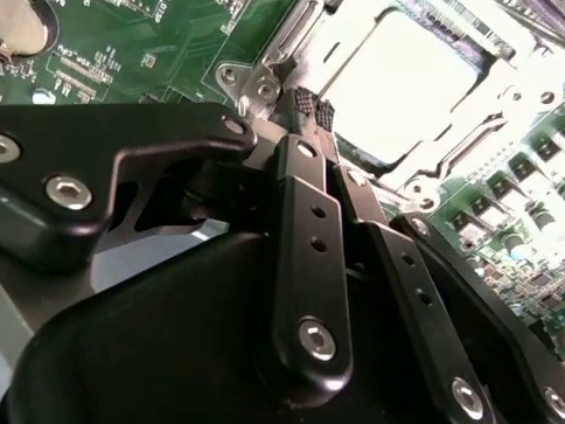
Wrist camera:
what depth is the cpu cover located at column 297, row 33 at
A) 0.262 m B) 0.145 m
B
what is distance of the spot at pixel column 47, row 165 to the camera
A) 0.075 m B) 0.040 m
A
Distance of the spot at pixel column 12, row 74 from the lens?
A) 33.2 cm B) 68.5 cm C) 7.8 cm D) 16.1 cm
D
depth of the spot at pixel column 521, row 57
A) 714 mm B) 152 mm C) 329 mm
B
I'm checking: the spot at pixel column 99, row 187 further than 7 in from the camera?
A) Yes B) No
B
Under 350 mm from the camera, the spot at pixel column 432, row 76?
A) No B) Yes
B
